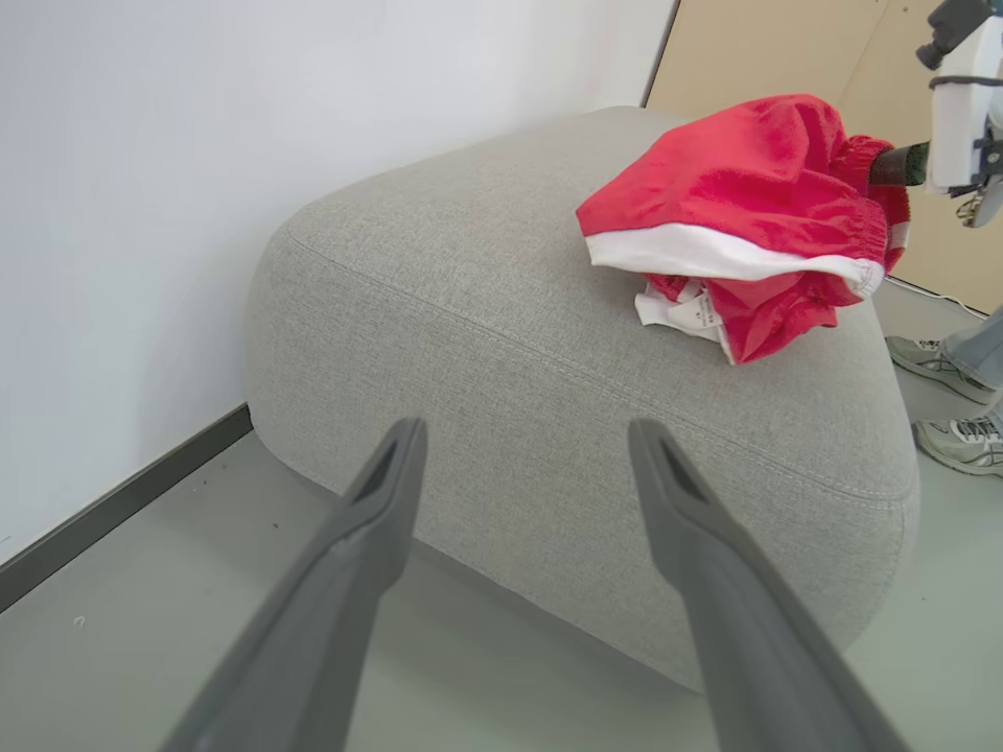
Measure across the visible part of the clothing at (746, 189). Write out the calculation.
True size ≈ 14.6 cm
Opposite edges: (690, 122), (845, 306)
Size in the image = √((845 - 690)² + (306 - 122)²) = 241 px
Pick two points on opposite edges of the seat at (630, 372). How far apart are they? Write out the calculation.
True size ≈ 47.1 cm
Opposite edges: (320, 199), (915, 531)
Size in the image = √((915 - 320)² + (531 - 199)²) = 681 px
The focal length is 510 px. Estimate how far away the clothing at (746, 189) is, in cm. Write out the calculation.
Depth = focal length · true size / size in the image = 510 · 14.6 / 241 = 30.9 cm
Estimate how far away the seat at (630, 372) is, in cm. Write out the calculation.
Depth = focal length · true size / size in the image = 510 · 47.1 / 681 = 35.3 cm
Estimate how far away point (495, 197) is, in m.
0.422
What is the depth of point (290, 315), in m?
0.363
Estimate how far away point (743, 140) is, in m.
0.303
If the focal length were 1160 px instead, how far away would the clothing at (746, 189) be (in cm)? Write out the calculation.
Depth = focal length · true size / size in the image = 1160 · 14.6 / 241 = 70.3 cm
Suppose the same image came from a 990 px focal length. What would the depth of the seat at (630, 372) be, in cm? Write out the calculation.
Depth = focal length · true size / size in the image = 990 · 47.1 / 681 = 68.5 cm
